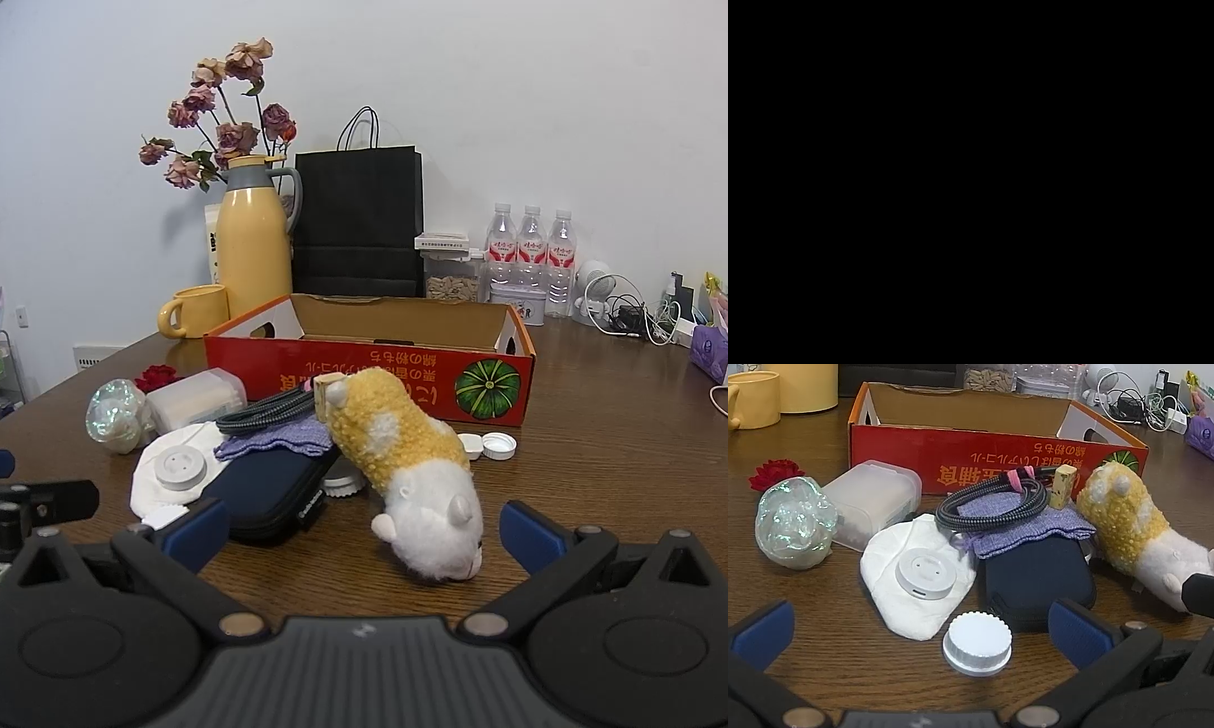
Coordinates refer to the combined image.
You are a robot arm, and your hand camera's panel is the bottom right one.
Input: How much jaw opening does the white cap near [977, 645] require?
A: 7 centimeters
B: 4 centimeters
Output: B: 4 centimeters
